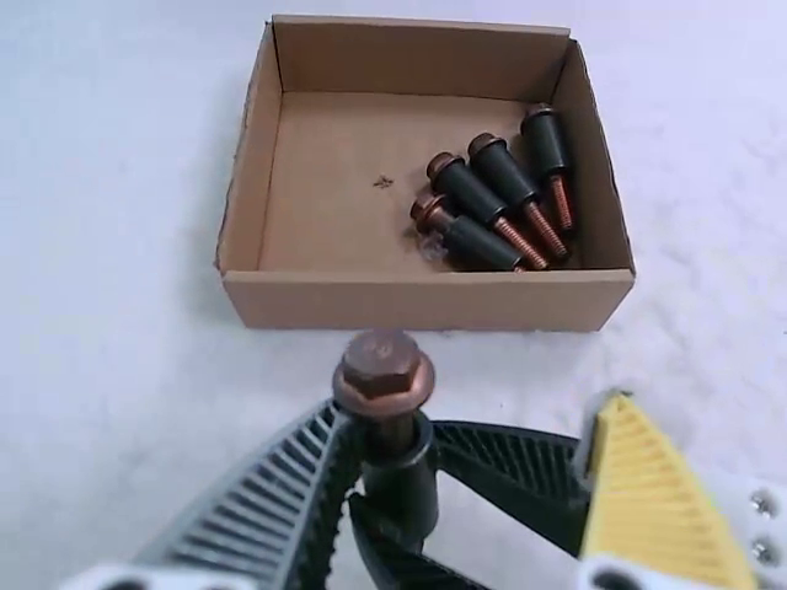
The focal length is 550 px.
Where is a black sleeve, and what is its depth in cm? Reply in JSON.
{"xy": [406, 486], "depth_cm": 12.6}
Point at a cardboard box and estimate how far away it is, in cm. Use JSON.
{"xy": [424, 300], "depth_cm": 22.1}
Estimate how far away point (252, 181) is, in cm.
24.3
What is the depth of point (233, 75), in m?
0.298
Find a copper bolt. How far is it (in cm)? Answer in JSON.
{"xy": [383, 371], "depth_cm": 11.3}
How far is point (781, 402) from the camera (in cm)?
21.9
